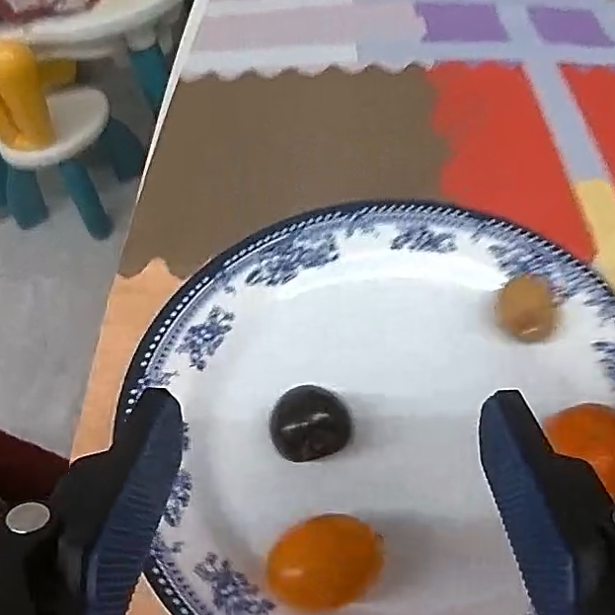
**Question:** The dark plum at (310, 422) width? Tell me briefly.
**Answer:** Close to 3.0 centimeters.

**Question:** Which of the dark plum at (310, 422) and the plate at (238, 287) is at the front, depth-wise? Tell me briefly.
**Answer:** the dark plum

